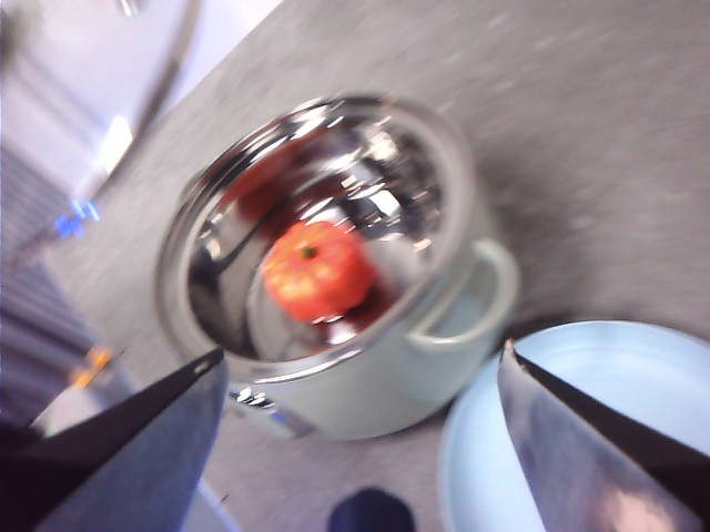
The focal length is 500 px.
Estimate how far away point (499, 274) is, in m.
0.277
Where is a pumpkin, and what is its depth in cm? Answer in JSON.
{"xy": [315, 269], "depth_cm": 35.1}
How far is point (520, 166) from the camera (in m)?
0.457
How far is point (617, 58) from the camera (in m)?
0.479
